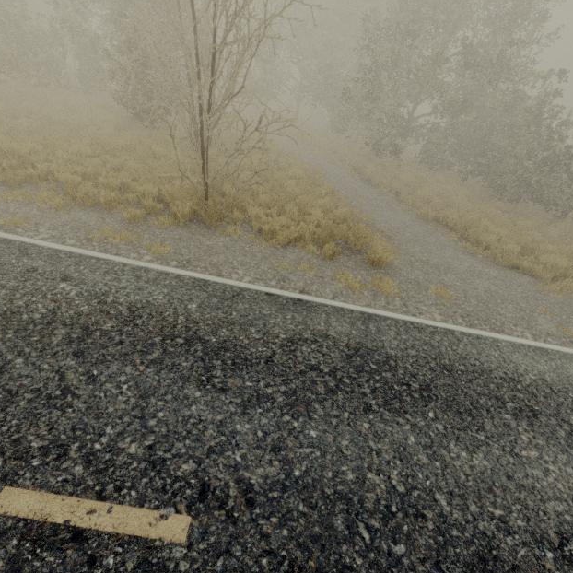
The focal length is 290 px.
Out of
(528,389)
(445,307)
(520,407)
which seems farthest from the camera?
(445,307)

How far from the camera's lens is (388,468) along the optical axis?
10.3ft

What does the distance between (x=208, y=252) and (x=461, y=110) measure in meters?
18.4

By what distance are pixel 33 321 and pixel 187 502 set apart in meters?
3.00

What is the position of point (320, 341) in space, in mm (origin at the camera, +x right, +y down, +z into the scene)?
(512, 838, 4535)

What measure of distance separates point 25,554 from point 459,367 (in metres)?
5.33

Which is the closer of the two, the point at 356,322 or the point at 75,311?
the point at 75,311

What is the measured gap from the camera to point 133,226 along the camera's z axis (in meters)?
6.62

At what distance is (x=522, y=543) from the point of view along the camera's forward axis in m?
2.82

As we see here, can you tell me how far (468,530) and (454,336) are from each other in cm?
325

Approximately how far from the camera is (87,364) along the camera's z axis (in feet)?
11.1

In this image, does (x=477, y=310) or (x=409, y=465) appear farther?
(x=477, y=310)

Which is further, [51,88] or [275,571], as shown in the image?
[51,88]

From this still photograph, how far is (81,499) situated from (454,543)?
3249mm

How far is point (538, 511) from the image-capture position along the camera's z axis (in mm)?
3095

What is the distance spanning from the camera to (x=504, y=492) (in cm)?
319

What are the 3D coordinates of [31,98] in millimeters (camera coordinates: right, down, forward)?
(-12187, -9013, 13844)

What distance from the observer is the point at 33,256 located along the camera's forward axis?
15.7 ft

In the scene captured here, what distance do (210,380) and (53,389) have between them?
1.59 metres

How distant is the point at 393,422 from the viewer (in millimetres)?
3600

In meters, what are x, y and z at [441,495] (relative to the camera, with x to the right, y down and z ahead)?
(1.57, 2.11, 3.02)

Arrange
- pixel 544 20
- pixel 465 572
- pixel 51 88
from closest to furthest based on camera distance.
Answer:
pixel 465 572 → pixel 544 20 → pixel 51 88

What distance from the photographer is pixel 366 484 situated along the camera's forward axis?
2954mm
